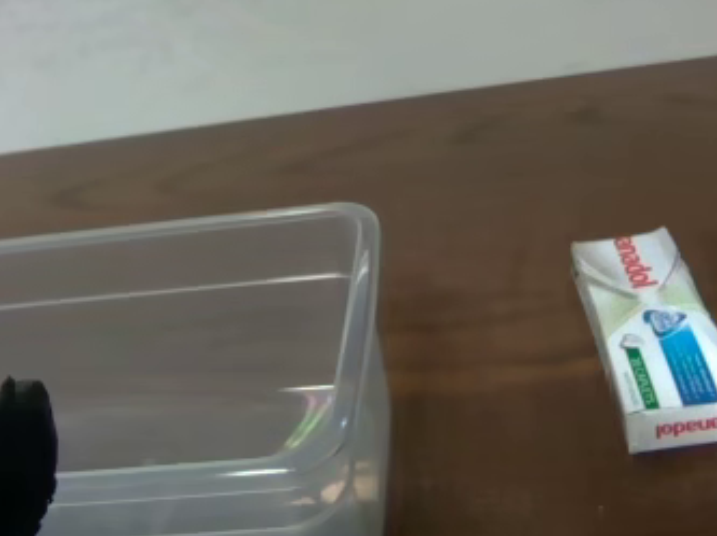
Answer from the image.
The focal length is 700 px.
Along the tool axis, the container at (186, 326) sits beyond the tool tip by 19.1 cm.
The left/right displacement of the container relative to the tool tip is 9.8 cm left.
